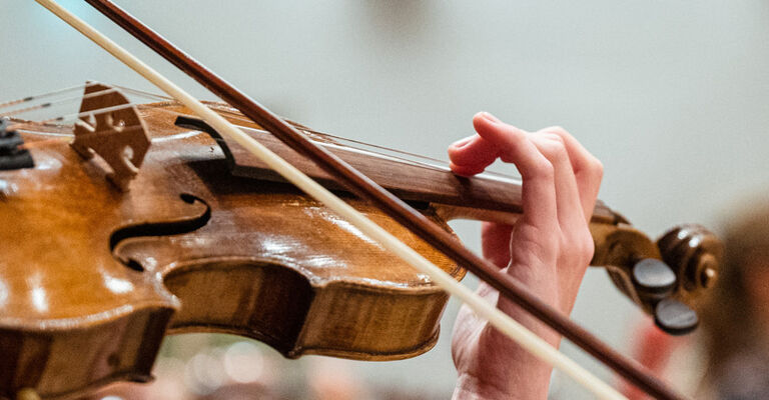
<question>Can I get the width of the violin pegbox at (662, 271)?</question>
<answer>Around 46 millimetres</answer>
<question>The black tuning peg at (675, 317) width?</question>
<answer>Around 21 millimetres</answer>
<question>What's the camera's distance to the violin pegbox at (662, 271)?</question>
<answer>Around 438 millimetres</answer>
